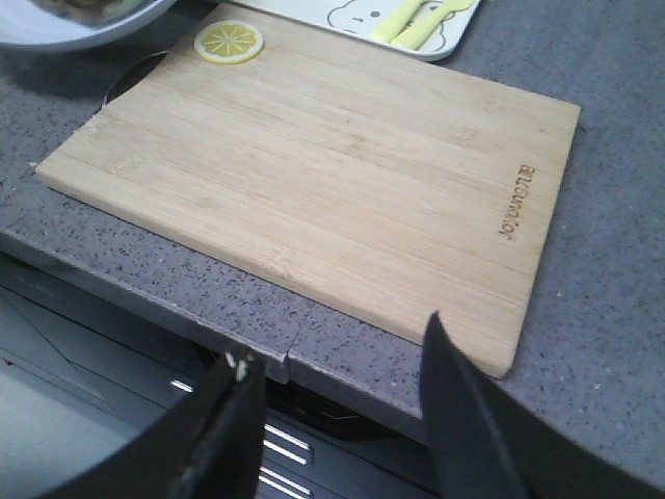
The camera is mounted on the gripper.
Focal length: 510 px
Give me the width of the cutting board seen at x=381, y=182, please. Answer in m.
0.315 m
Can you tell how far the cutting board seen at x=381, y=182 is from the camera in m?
0.348 m
